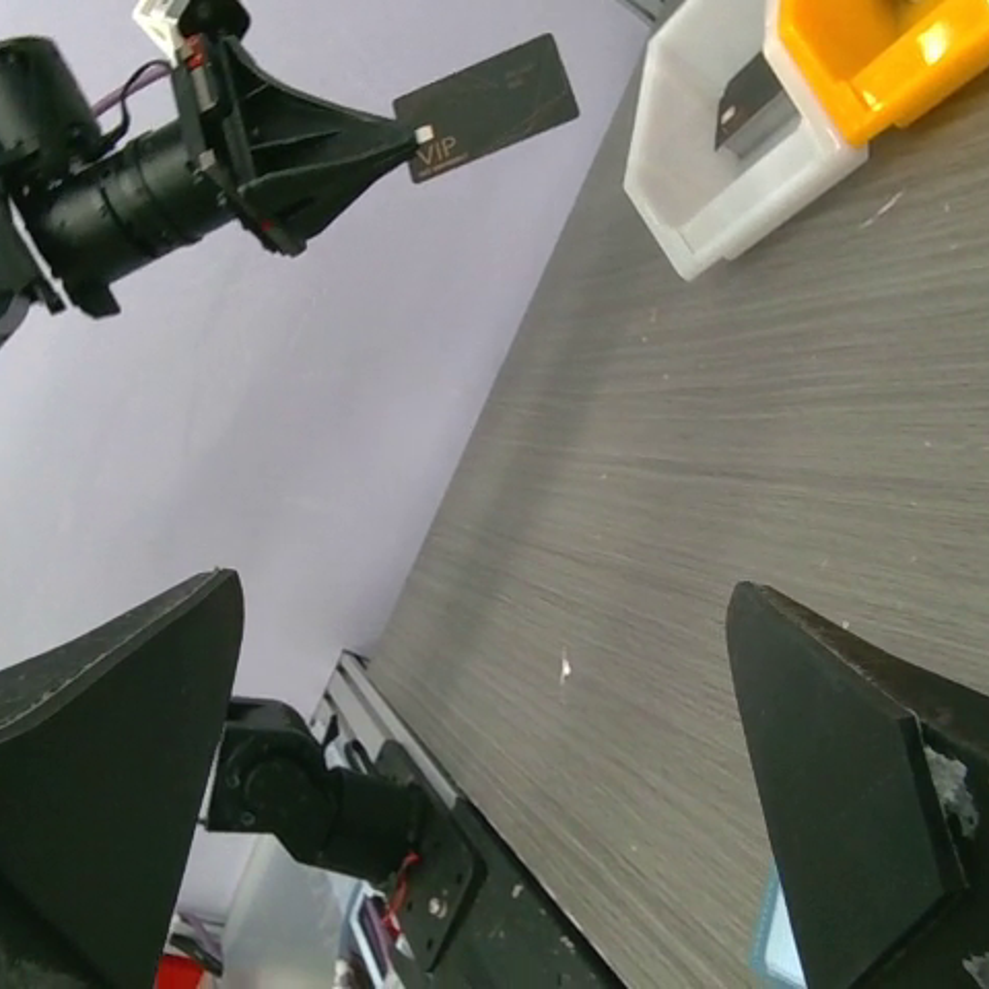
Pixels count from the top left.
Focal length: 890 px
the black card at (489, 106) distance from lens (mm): 423
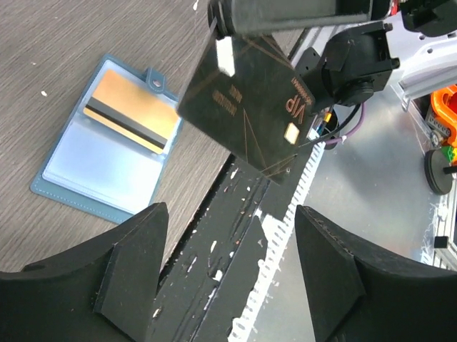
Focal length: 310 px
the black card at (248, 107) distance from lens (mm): 130
